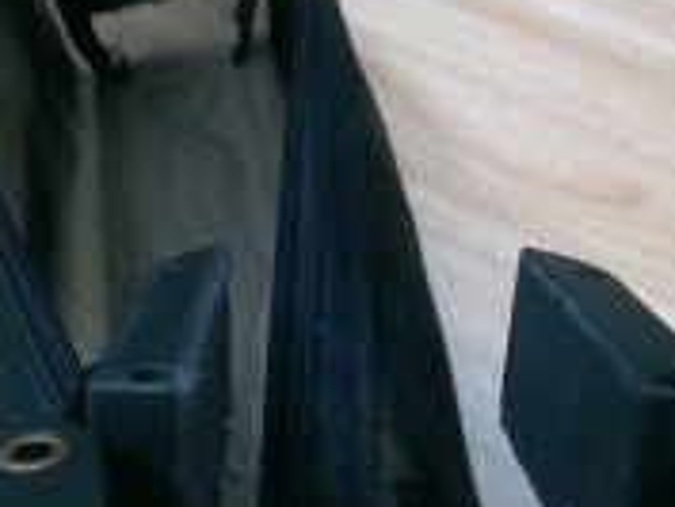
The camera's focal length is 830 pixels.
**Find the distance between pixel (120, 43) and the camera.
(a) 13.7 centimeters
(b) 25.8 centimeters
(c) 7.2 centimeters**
b

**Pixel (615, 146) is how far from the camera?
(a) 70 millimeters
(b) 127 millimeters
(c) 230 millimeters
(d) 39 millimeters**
c

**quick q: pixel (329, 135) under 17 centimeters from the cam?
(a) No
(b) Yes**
b

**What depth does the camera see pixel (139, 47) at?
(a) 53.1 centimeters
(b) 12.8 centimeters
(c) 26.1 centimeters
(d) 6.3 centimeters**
c

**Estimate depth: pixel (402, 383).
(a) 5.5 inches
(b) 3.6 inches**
b

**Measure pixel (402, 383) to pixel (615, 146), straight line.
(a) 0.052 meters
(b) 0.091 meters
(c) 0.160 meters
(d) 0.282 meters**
c

